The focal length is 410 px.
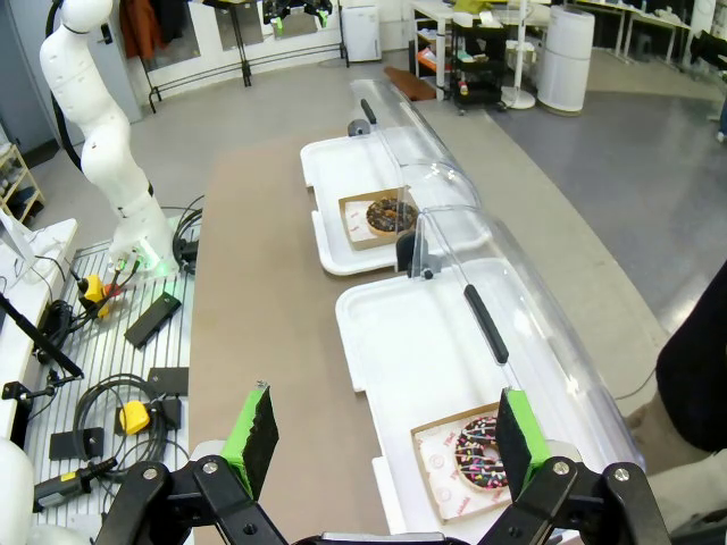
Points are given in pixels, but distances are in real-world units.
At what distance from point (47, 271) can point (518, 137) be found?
280.9cm

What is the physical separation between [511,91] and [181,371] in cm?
321.4

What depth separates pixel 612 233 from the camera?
1968 mm

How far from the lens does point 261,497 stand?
1.550ft

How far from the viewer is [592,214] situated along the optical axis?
2084 mm

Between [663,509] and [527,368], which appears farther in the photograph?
[663,509]

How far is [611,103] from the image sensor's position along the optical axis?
306.8 cm

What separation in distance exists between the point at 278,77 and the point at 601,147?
3.03 metres

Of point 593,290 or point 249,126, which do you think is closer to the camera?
point 593,290

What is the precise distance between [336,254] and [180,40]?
4039mm

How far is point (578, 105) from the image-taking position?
2.83 m

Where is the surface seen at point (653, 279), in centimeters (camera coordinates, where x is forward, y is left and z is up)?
(172.5, -146.1, 0.7)

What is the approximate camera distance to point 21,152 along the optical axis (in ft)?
10.29

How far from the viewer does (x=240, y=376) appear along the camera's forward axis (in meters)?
0.60

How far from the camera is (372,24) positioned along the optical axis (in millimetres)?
3556

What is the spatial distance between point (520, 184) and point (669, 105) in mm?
2720

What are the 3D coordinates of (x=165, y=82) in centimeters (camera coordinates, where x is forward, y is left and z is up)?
(370.3, 212.3, 212.8)

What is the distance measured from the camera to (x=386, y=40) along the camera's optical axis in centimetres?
382.5

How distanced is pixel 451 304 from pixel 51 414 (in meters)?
0.87

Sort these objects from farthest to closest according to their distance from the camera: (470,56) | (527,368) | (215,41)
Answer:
1. (215,41)
2. (470,56)
3. (527,368)

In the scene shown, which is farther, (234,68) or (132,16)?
(234,68)

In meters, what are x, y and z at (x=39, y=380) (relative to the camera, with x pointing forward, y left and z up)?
(0.764, 0.793, -0.243)

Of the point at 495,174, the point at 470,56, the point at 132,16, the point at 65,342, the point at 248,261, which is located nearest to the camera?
the point at 248,261
